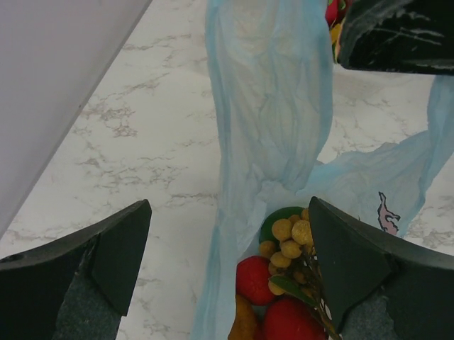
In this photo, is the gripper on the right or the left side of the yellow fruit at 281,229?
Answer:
Left
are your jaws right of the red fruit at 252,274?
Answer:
No
